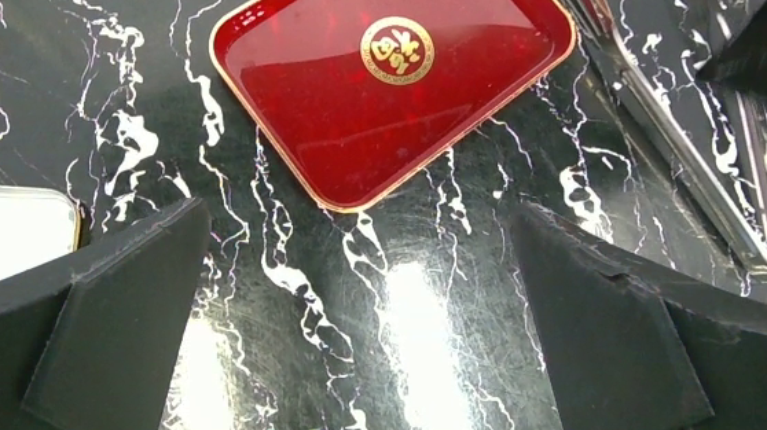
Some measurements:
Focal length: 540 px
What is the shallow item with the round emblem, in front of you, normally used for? It is a tray, normally used for holding or carrying things such as food and drinks.
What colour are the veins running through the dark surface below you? The veins are white.
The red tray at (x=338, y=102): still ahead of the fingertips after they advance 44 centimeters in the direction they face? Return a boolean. false
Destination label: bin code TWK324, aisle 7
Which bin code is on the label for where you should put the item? TWK324
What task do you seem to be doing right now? It isn't clear, as your gripper is open over the counter and holding nothing, though you may be about to handle a tray.
